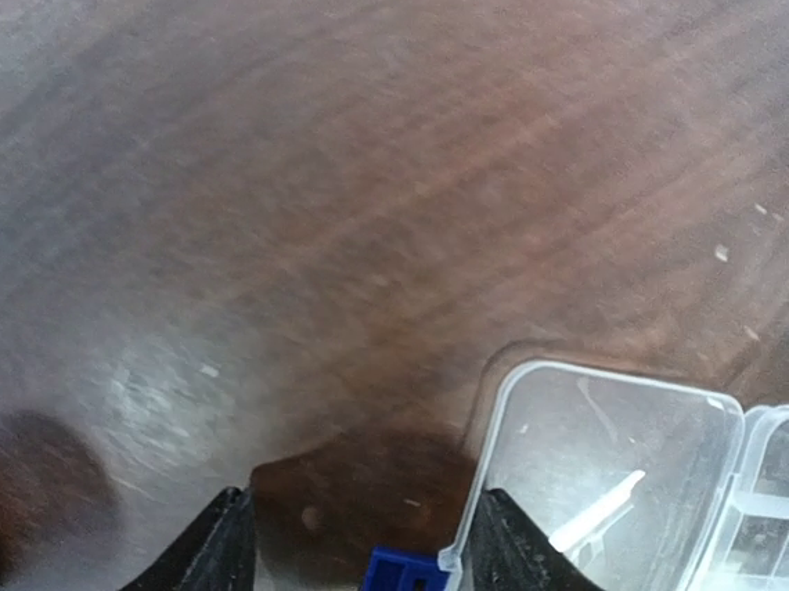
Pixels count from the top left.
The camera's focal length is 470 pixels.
<question>What is the vertical displacement of the lid at x=620, y=462 from the gripper axis in the end effector's frame (millimetres)?</question>
<answer>6 mm up</answer>
<question>quick check: the lid at x=620, y=462 left or right of the tool tip</question>
<answer>Right</answer>
